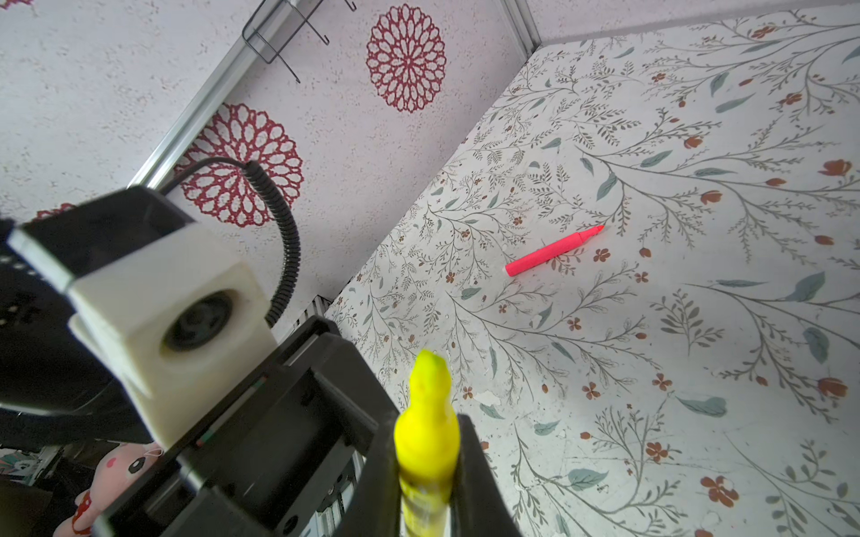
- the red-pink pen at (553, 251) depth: 0.36 metres.
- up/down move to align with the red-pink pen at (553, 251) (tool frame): Down by 0.06 metres.
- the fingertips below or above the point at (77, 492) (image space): Above.
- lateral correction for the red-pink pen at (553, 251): Right.
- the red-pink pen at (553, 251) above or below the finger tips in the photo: Above.
